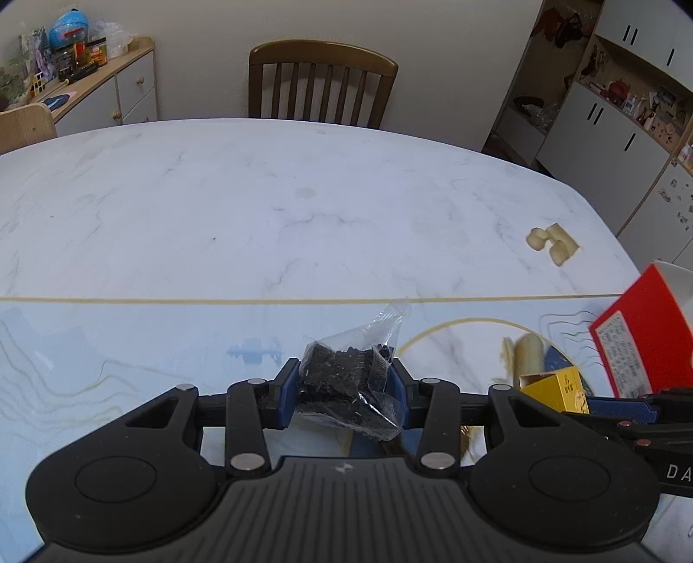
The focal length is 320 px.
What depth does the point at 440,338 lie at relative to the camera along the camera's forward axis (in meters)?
0.23

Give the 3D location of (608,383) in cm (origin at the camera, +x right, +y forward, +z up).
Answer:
(26.7, 23.5, -9.6)

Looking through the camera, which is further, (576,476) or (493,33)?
(493,33)

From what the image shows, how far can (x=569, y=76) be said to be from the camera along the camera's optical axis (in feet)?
5.26

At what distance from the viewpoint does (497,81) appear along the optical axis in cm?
95.6

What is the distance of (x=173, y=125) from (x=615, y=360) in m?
0.60

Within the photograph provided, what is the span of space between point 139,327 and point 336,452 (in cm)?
15.5

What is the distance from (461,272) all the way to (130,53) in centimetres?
102.6

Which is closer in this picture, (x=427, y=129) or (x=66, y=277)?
(x=66, y=277)

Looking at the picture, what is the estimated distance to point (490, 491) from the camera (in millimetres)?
48

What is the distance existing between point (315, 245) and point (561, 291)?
0.884 ft

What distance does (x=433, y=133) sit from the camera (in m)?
1.13

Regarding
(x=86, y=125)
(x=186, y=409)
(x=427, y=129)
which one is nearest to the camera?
(x=186, y=409)

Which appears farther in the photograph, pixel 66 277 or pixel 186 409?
pixel 66 277

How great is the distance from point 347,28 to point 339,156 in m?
0.77

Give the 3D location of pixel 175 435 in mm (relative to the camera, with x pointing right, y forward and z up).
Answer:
(-40, 64, -35)

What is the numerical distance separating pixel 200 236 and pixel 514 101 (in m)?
3.13

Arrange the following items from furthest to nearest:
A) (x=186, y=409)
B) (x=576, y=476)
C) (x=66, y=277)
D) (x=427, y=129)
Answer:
(x=427, y=129)
(x=66, y=277)
(x=186, y=409)
(x=576, y=476)

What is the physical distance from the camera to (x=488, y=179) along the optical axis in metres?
0.42

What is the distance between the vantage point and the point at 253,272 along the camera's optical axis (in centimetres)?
24.0

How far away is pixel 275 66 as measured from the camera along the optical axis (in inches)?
31.12

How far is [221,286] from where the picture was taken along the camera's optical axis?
227 mm

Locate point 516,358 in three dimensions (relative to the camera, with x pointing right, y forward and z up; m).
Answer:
(0.136, 0.225, -0.055)
